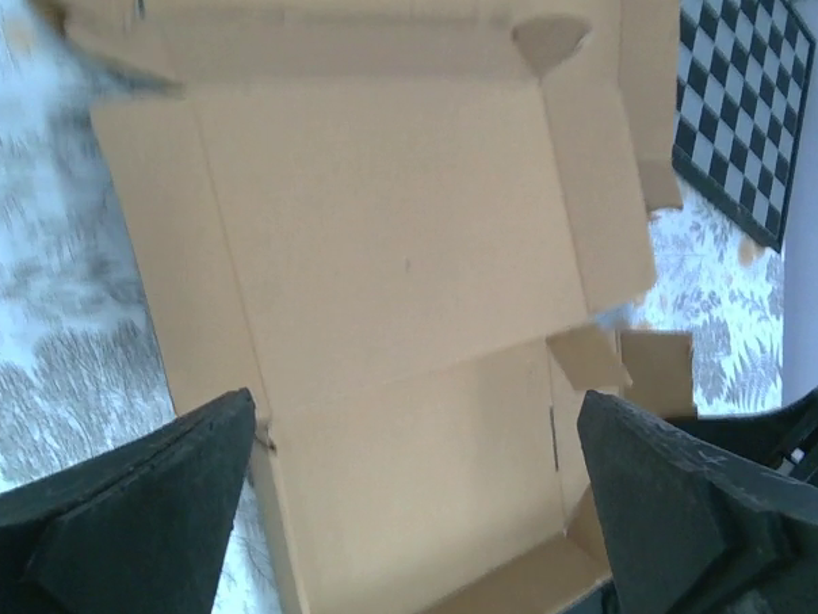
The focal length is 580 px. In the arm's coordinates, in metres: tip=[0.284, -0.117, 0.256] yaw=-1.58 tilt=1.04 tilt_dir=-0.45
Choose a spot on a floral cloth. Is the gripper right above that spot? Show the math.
Floral cloth: at (7, 376)
Where the gripper would land: (216, 374)
Gap right in the picture ~ -0.087 m
Gap up in the picture ~ -0.001 m
Picture right, in the arm's axes = (cos(yaw), sin(yaw)) = (cos(-1.58), sin(-1.58)) = (-0.009, -1.000)
Picture up, in the arm's axes = (-sin(yaw), cos(yaw)) = (1.000, -0.009)
Move = gap right * picture right + gap up * picture up = -0.087 * (-0.009, -1.000) + (-0.001) * (1.000, -0.009) = (0.000, 0.087) m
New position = tip + move = (0.284, -0.117) + (0.000, 0.087) = (0.284, -0.030) m
Length of the move = sqrt(0.000**2 + 0.087**2) = 0.087 m
Lined up (within 0.02 m)? 0.087 >= 0.02, so no
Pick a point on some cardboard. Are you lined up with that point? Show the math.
Cardboard: at (378, 182)
Where the gripper would land: (216, 374)
Gap right in the picture ~ 0.096 m
Gap up in the picture ~ 0.113 m
Picture right, in the arm's axes = (cos(yaw), sin(yaw)) = (cos(-1.58), sin(-1.58)) = (-0.009, -1.000)
Picture up, in the arm's axes = (-sin(yaw), cos(yaw)) = (1.000, -0.009)
Move = gap right * picture right + gap up * picture up = 0.096 * (-0.009, -1.000) + 0.113 * (1.000, -0.009) = (0.112, -0.097) m
New position = tip + move = (0.284, -0.117) + (0.112, -0.097) = (0.396, -0.214) m
Length of the move = sqrt(0.112**2 + (-0.097)**2) = 0.148 m
Lined up (within 0.02 m)? 0.148 >= 0.02, so no
